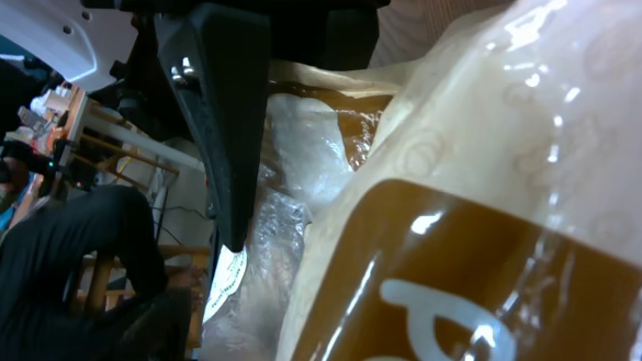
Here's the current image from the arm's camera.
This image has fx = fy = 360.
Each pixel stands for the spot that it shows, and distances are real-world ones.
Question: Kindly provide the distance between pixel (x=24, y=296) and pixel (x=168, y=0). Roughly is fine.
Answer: The 3D distance between pixel (x=24, y=296) and pixel (x=168, y=0) comes to 1350 millimetres.

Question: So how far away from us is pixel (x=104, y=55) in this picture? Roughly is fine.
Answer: Relative to the camera, pixel (x=104, y=55) sits at a depth of 289 millimetres.

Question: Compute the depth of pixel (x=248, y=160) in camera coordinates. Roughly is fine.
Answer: The distance between the camera and pixel (x=248, y=160) comes out to 107 millimetres.

